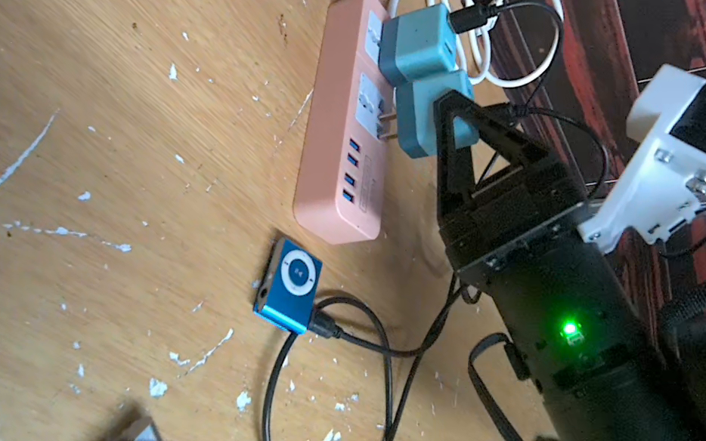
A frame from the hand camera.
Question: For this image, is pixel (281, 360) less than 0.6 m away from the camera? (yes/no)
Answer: Yes

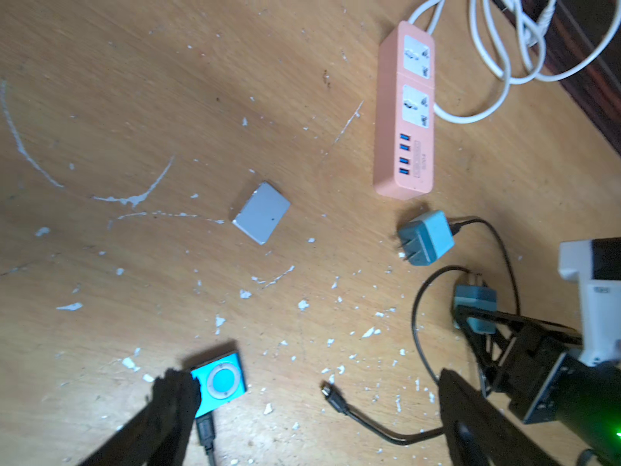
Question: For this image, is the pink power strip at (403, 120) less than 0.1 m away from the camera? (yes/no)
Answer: No

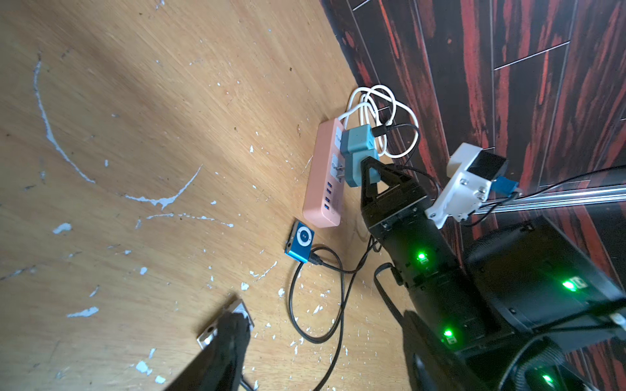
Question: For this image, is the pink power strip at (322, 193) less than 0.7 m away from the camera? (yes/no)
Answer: Yes

